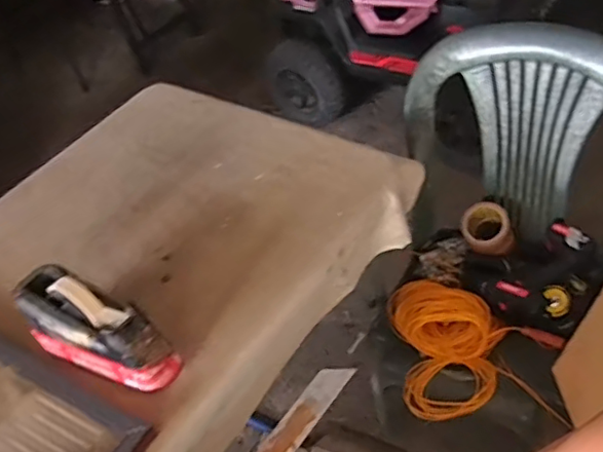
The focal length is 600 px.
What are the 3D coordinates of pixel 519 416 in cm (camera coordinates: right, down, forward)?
(40.1, 35.2, 103.7)

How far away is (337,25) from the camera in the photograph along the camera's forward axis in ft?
6.750

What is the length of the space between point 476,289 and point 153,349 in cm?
68.5

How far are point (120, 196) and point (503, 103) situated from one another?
72.2cm

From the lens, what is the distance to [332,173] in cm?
99.6

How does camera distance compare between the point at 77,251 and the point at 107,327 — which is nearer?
the point at 107,327

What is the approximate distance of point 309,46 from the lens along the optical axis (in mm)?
2162

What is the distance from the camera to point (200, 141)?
114.0 cm

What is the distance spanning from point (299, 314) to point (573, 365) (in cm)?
61.7

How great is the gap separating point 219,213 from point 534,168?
0.627 meters

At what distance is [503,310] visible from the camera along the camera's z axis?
111.5cm

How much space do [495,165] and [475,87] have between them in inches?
6.72

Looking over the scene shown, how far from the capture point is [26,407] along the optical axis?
820 mm

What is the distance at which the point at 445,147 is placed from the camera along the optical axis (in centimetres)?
207.8

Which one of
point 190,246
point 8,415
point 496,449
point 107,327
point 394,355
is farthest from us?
point 496,449

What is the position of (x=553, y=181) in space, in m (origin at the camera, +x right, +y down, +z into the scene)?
(0.507, -0.091, 1.152)

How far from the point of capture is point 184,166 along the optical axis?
1104 mm

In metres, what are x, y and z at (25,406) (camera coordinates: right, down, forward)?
(-0.357, 0.238, 0.822)

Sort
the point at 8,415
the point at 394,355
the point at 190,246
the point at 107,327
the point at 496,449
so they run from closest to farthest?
the point at 107,327, the point at 8,415, the point at 190,246, the point at 394,355, the point at 496,449

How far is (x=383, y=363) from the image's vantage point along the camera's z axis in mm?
1169

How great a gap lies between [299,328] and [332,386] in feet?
0.498

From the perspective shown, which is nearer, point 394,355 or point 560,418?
point 560,418

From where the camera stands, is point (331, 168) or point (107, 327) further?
point (331, 168)
